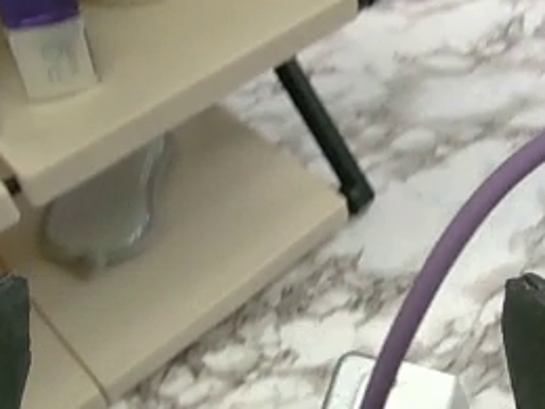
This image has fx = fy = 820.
the point at (x=177, y=133) depth beyond the point at (x=84, y=149): 286 mm
the point at (x=82, y=175) to the point at (x=510, y=252) dist: 370 mm
the point at (x=40, y=210) camera range: 660 mm
the point at (x=510, y=252) range from camera: 654 mm
the point at (x=78, y=250) depth (from camera): 623 mm
